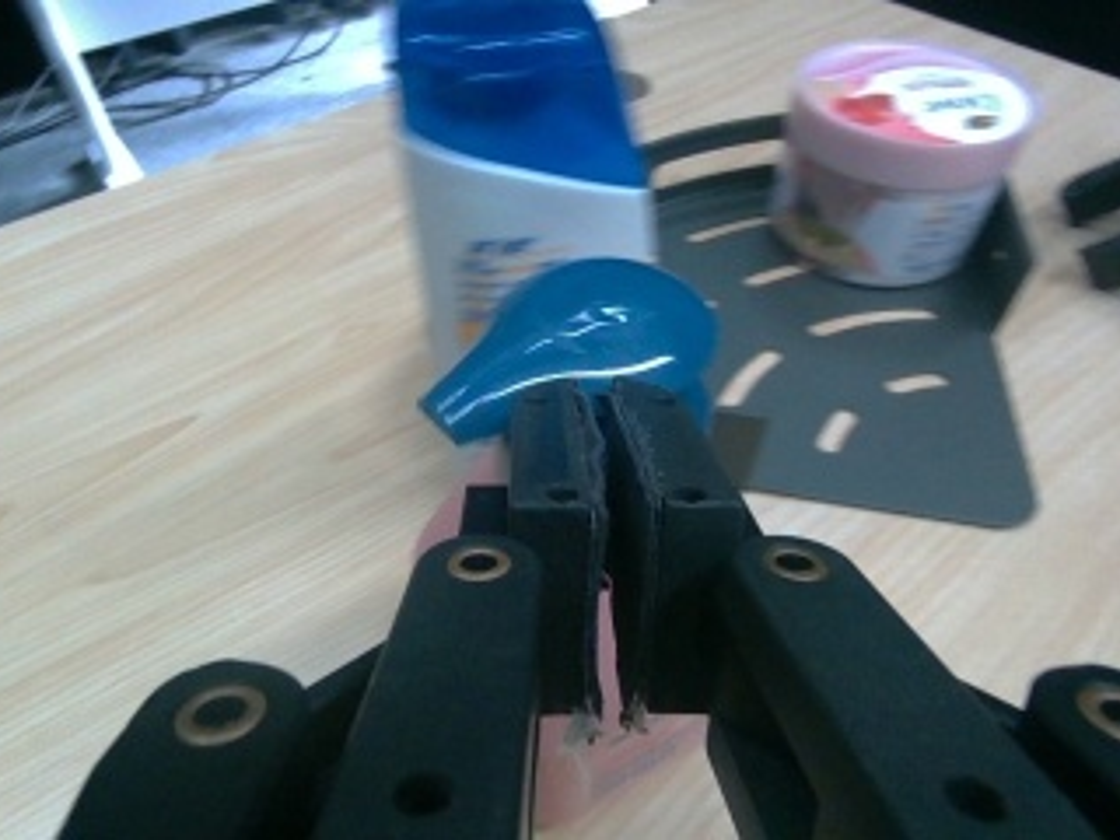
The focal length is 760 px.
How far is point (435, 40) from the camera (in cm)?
14.2
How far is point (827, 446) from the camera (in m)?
0.284
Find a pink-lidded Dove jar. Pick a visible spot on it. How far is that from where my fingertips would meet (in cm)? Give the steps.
Where the fingertips would meet: at (586, 471), depth ≈ 11.4 cm
Pink-lidded Dove jar: at (911, 117), depth ≈ 30.2 cm
Forward = object depth − fingertip depth = 30.2 − 11.4 = 18.8 cm
Right of the fingertips ≈ 14.7 cm
Down from the fingertips ≈ -12.9 cm
Straight-line distance = √(forward² + right² + down²) = √(18.8² + 14.7² + (-12.9)²) = 27.1 cm
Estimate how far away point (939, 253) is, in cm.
32.7
